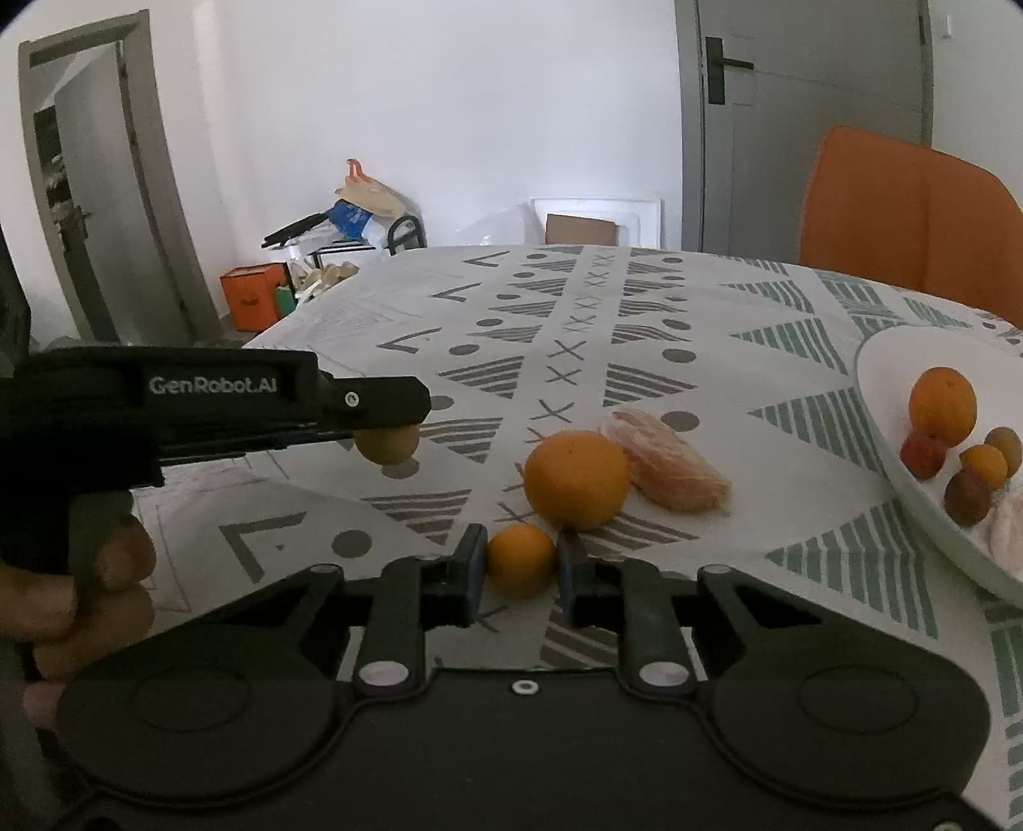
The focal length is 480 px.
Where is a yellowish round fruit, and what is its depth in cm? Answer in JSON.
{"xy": [385, 444], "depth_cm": 17.9}
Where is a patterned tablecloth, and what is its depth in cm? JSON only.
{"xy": [640, 319], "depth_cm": 30.0}
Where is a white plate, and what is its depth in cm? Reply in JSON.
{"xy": [896, 364], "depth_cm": 19.6}
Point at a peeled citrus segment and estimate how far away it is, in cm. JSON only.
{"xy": [669, 470], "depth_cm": 17.8}
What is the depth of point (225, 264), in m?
2.15
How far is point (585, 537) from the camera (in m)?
0.18
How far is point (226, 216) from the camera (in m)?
2.04
